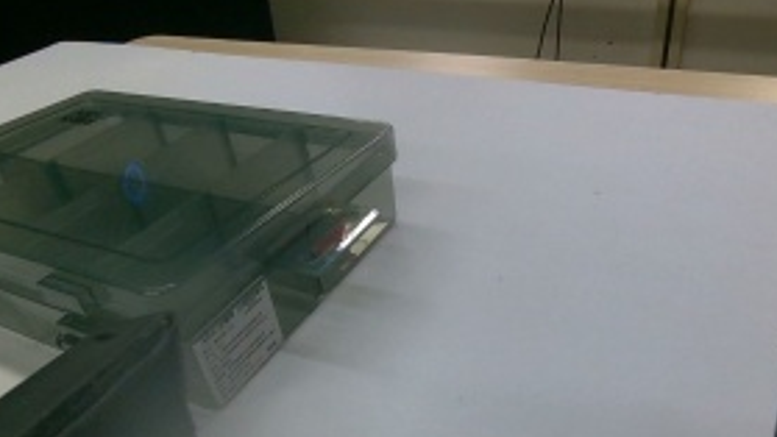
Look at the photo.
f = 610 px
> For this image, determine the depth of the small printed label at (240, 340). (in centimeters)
Maybe 20.0 centimetres.
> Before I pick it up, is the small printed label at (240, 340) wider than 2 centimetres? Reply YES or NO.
YES
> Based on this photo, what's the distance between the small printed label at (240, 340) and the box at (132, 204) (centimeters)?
Straight line: 8.8 centimetres.
